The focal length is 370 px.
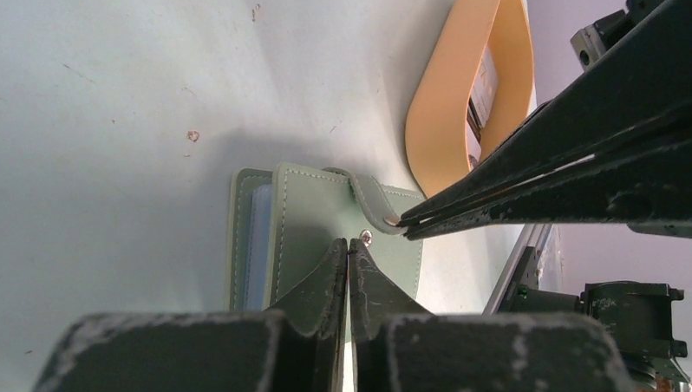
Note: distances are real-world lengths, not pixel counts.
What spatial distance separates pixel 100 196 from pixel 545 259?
57.9 cm

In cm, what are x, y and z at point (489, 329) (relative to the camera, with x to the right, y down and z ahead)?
(1.3, 1.2, 3.2)

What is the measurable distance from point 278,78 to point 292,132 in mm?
23

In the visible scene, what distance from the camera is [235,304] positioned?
5.39 inches

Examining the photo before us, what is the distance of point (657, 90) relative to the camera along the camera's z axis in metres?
0.08

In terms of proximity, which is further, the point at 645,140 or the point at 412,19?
the point at 412,19

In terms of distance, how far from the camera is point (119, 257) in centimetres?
11.0

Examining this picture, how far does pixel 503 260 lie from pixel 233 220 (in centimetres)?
34.9

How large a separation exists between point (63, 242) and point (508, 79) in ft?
1.12

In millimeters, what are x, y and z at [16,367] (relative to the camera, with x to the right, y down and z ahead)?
(-82, 43, 92)

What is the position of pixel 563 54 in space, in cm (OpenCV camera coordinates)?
(32.0, -20.9, 54.3)

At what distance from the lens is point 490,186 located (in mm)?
116

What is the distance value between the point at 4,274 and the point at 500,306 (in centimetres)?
40.0

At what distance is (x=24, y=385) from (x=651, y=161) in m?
0.16

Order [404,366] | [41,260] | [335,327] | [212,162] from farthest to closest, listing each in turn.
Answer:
[212,162] > [41,260] > [335,327] > [404,366]

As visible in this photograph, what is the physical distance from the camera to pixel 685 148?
0.08 metres

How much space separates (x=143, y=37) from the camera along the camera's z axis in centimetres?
11.6

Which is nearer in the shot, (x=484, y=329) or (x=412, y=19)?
(x=484, y=329)

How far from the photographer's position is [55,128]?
0.10 meters

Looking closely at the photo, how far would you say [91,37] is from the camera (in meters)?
0.11

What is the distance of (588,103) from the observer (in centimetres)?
9.0

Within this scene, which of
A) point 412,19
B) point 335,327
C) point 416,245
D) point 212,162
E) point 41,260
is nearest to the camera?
point 335,327

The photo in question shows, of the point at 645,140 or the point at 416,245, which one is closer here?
the point at 645,140
